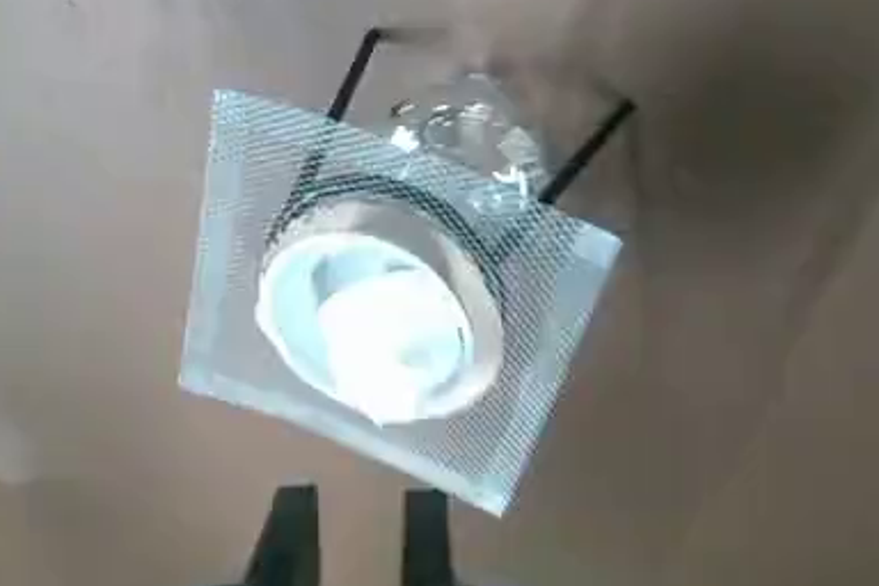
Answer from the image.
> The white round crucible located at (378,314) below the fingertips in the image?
No.
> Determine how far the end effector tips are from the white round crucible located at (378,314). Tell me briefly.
Around 12.8 centimetres, I'd say.
